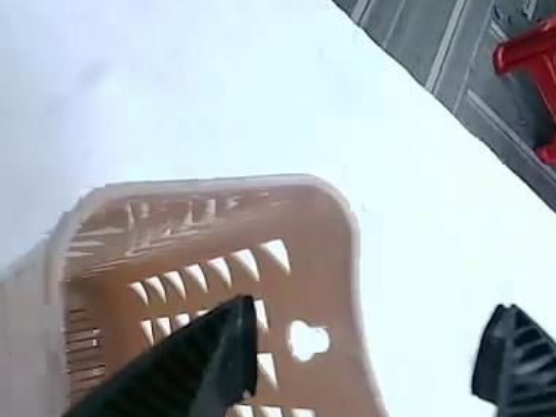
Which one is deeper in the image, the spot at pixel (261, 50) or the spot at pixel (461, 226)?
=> spot at pixel (461, 226)
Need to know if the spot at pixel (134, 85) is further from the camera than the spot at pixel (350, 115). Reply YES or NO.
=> NO
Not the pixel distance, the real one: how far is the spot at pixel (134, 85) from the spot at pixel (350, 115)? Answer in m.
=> 0.135
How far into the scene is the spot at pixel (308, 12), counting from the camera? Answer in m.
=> 0.398
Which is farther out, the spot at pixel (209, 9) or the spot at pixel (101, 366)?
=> spot at pixel (209, 9)
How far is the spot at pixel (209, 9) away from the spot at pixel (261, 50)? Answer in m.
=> 0.036
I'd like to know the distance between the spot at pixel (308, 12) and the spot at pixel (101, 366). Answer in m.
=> 0.237
